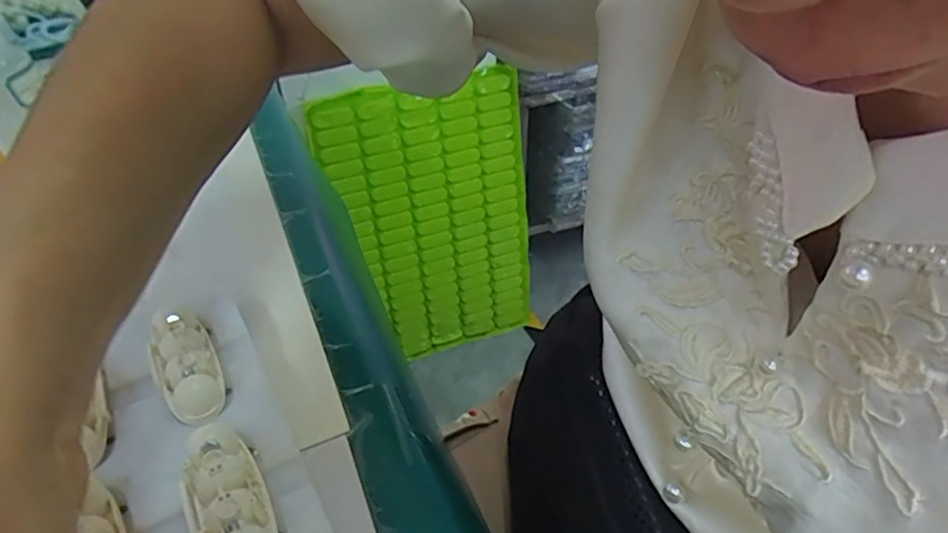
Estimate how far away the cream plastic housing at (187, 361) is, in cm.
26.0
